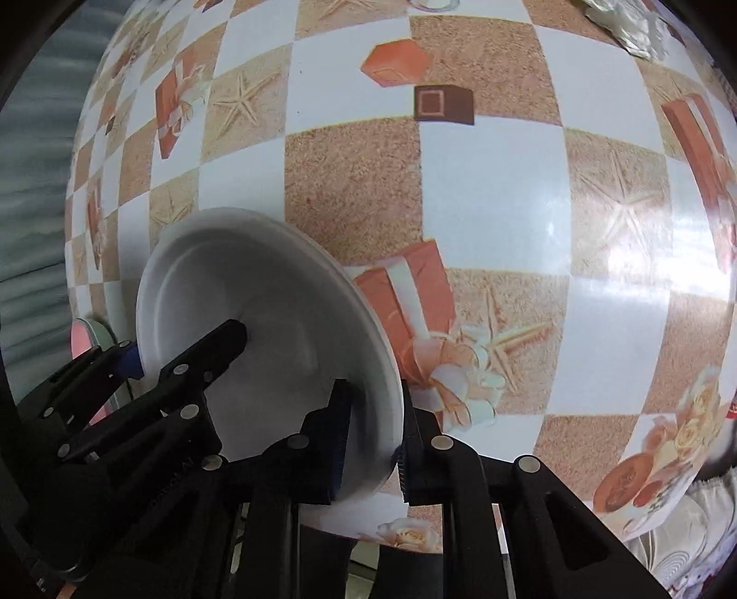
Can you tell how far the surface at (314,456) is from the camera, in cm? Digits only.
7.2

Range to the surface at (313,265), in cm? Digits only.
7.4

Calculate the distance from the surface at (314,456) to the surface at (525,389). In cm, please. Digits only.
9.6

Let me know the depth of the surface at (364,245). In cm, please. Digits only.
11.8

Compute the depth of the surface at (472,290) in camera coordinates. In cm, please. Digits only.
11.0

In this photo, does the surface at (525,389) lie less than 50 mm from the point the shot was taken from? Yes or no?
no

